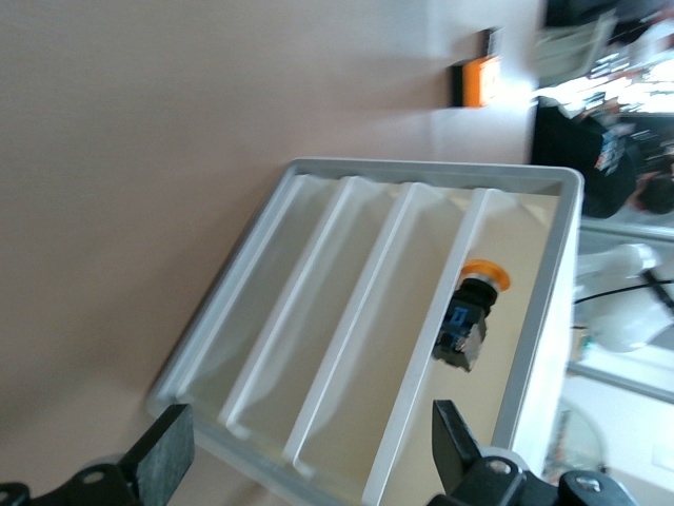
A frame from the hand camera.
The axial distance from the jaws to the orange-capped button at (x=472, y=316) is 12.7cm.
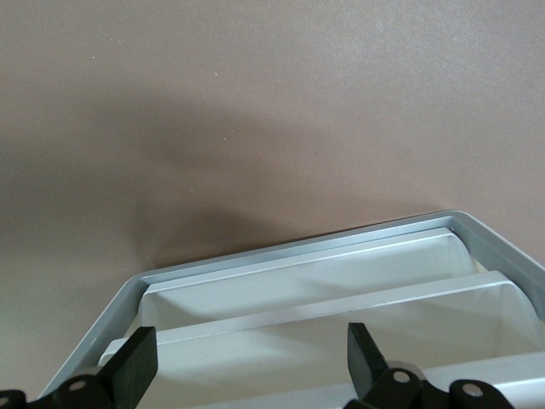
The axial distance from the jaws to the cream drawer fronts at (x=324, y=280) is 8.7cm.
